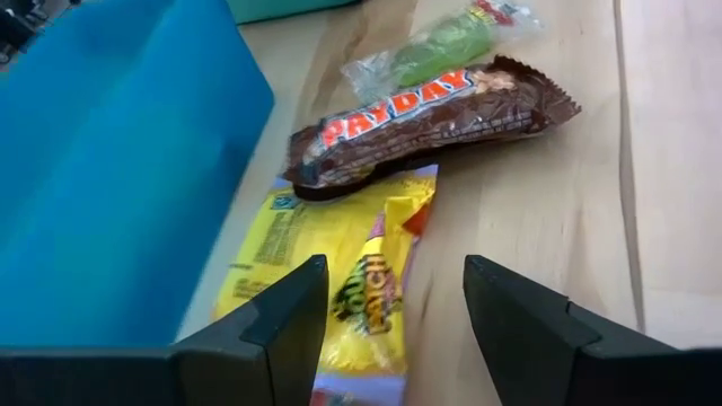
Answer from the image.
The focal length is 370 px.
Input: What is the separation between the fingertips and the PayDay bar at pixel column 434, row 107?
(1) 11 cm
(2) 5 cm
Output: (2)
Input: What is the separation between the fingertips and the yellow packet at pixel column 339, row 265? Roughly is fine.
Output: 2 cm.
